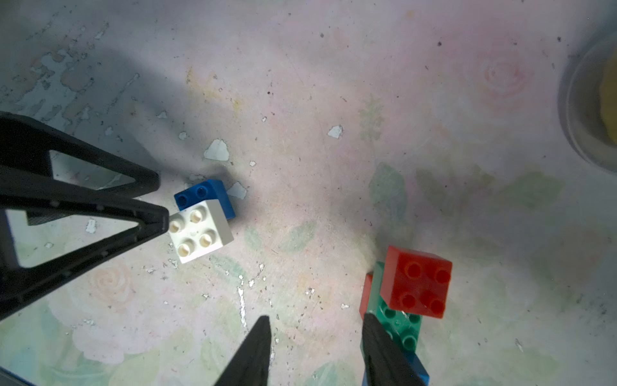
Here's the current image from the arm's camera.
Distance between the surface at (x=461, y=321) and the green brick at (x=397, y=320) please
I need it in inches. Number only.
3.3
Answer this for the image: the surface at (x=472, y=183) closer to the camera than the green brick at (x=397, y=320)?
no
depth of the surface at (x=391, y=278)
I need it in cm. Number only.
13.0
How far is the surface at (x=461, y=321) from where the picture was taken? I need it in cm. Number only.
18.4
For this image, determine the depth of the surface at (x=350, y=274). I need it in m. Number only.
0.186
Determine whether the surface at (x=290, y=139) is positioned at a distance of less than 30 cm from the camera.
yes
